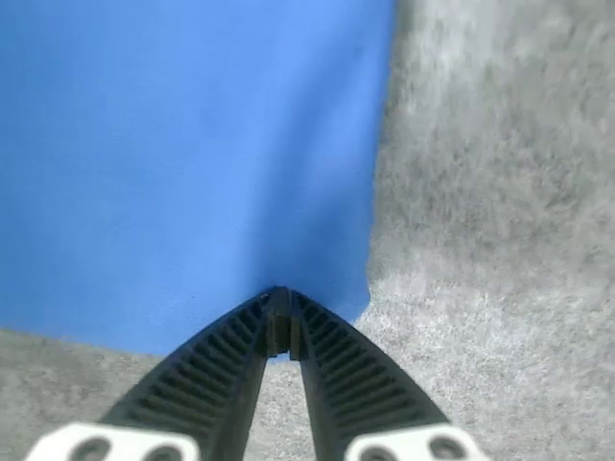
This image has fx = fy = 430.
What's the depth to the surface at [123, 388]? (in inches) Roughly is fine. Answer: 7 inches
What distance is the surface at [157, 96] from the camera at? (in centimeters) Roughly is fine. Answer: 12 centimeters
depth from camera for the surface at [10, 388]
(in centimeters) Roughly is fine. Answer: 17 centimeters
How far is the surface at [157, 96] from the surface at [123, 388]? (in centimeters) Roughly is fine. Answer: 11 centimeters
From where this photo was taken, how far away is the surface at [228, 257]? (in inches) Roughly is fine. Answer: 6 inches
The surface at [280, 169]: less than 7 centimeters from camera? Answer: no
